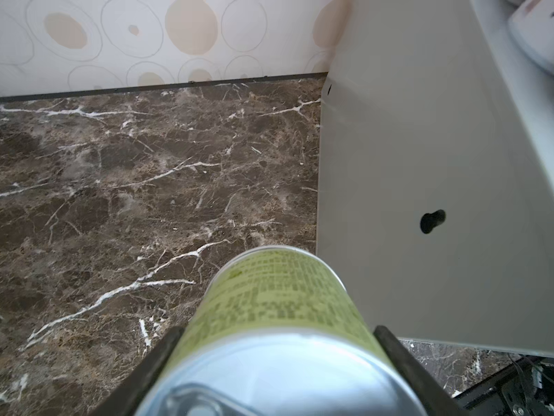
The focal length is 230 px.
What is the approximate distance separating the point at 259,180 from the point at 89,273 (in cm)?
32.3

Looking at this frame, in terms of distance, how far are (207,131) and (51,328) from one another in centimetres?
40.0

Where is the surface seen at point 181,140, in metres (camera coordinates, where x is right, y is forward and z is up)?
(-0.200, 0.489, 0.131)

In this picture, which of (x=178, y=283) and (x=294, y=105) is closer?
(x=178, y=283)

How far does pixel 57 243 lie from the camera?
37.8 centimetres

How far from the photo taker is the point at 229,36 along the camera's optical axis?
522 mm

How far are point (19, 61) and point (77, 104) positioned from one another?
0.345ft

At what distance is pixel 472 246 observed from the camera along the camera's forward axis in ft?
0.448

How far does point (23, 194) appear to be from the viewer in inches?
15.68

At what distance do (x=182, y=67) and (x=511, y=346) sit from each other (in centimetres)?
66.1

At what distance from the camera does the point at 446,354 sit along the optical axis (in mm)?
410

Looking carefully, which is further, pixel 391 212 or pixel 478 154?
pixel 391 212

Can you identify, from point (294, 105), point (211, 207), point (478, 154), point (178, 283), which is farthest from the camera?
point (294, 105)

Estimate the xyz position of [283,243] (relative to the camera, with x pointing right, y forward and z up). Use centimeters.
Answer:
(1.2, 44.0, -6.3)

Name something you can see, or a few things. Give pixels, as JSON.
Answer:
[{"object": "green can", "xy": [273, 299]}]

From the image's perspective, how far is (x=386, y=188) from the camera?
238 mm

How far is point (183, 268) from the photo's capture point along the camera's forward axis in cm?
39.5

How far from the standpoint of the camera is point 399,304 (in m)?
0.193
